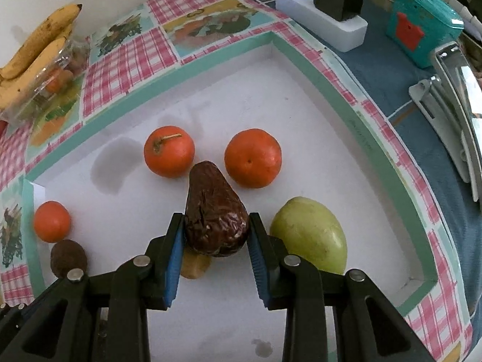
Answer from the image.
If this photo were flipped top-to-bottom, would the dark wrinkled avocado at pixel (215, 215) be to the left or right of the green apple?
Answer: Left
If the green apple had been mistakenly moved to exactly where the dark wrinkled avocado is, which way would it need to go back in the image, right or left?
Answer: Right
